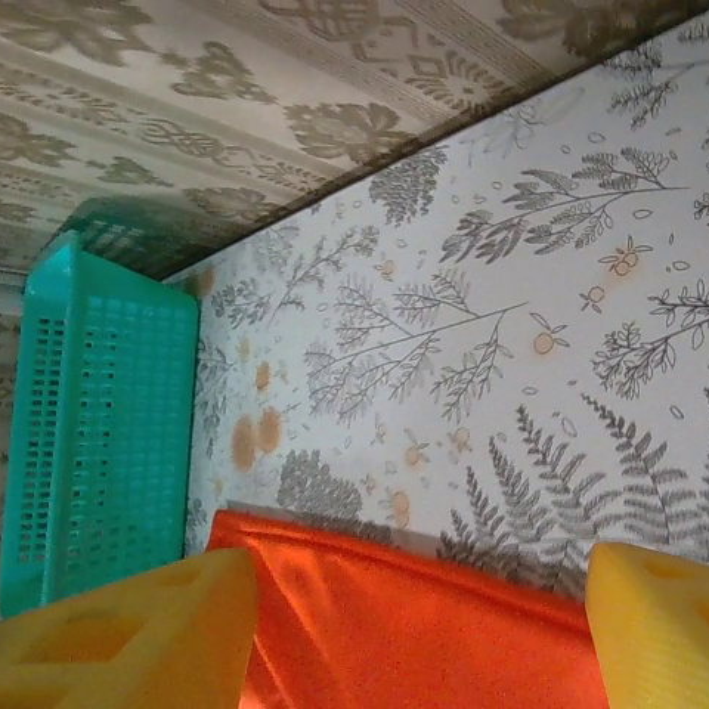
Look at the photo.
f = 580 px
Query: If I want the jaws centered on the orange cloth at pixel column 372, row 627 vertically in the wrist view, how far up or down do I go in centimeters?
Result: down 16.2 cm
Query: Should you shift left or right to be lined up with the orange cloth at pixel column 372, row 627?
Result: left
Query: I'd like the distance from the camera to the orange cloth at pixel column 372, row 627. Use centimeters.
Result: 27.4 cm
